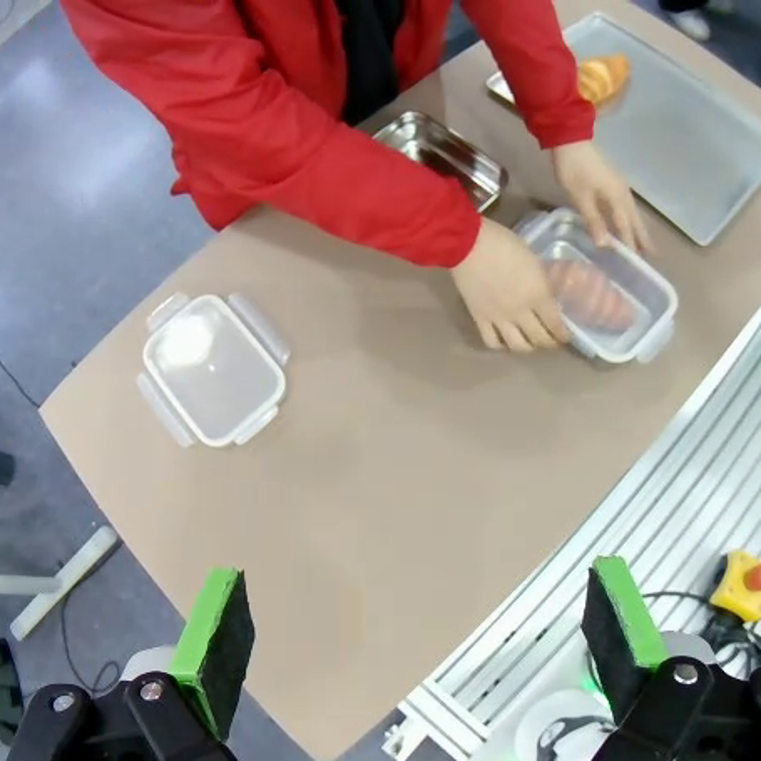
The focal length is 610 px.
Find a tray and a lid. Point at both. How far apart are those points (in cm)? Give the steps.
Tray: at (422, 137), depth ~ 79.4 cm
Lid: at (209, 367), depth ~ 72.8 cm
Difference in the image plane ~ 42.3 cm
Depth difference = 79.4 - 72.8 = 6.6 cm
Distance = sqrt(difference in the image plane**2 + depth difference**2) = sqrt(42.3**2 + 6.6**2) = 42.8 cm
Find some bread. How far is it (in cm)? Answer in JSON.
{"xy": [604, 74], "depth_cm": 78.7}
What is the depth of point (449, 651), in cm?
63.4
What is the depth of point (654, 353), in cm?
71.5
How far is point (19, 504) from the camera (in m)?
1.593
